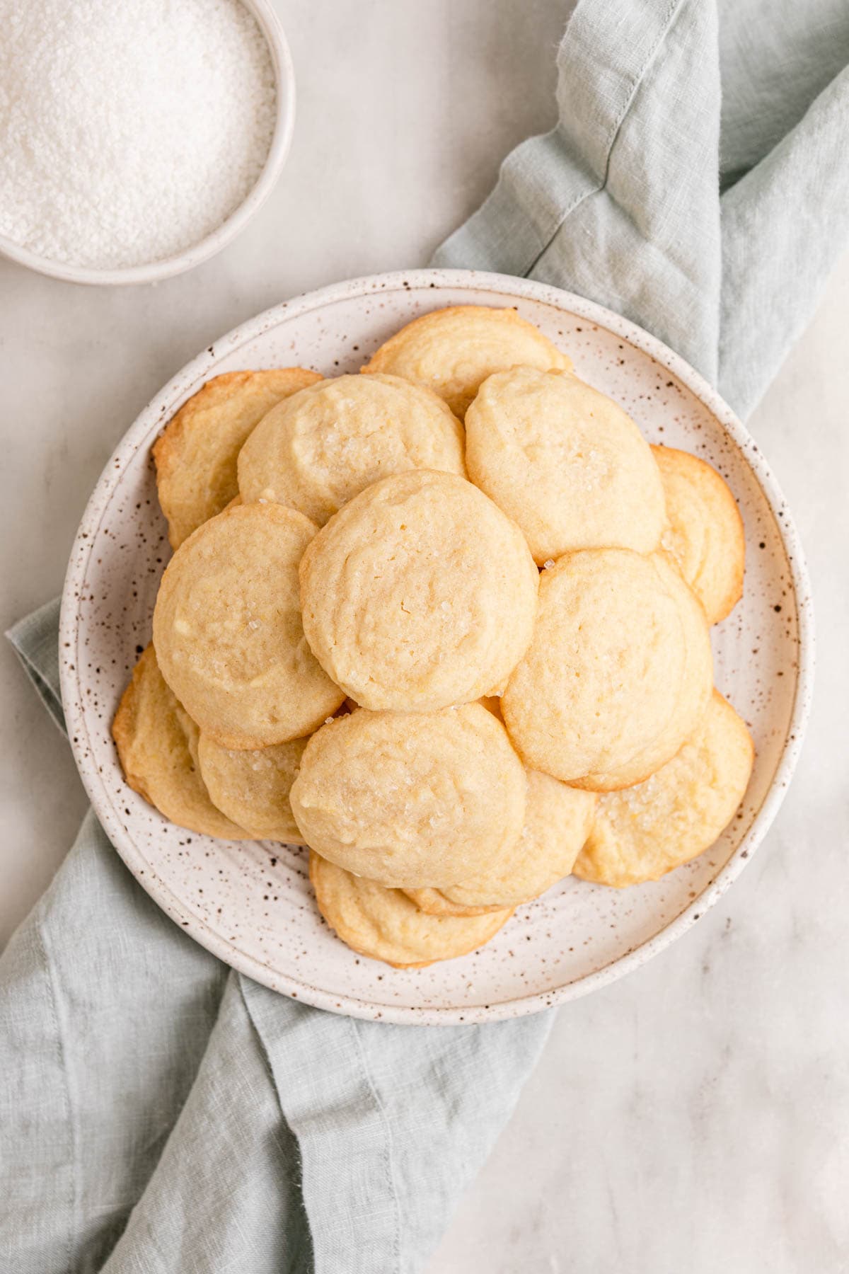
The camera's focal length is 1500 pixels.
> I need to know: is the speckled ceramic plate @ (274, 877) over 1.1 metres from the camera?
nope
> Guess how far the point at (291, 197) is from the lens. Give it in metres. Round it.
0.51 metres or so.
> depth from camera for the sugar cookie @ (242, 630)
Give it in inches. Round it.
16 inches, roughly.
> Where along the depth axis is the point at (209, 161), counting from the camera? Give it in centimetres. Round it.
The point at (209, 161) sits about 47 centimetres away.
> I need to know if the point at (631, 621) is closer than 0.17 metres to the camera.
nope
